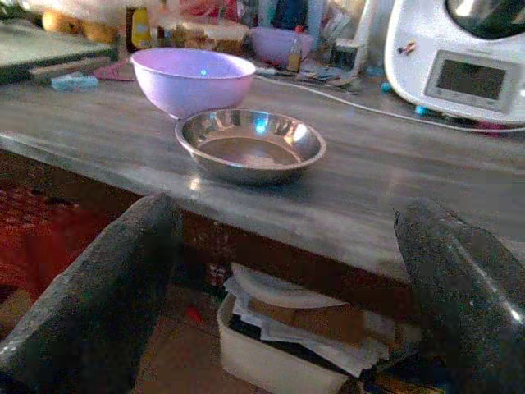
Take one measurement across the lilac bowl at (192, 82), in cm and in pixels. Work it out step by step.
Actual size ≈ 12.5 cm
Endpoints: (138, 82), (251, 82)
Size in pixels = 251 - 138 = 113 px
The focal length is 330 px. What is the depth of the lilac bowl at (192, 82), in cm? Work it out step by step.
Depth = focal length × actual size / size in pixels = 330 × 12.5 / 113 = 36.5 cm
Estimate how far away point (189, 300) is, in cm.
104.5
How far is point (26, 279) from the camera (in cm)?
59.1
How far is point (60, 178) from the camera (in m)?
0.31
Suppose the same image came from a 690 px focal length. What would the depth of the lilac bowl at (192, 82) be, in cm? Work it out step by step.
Depth = focal length × actual size / size in pixels = 690 × 12.5 / 113 = 76.3 cm
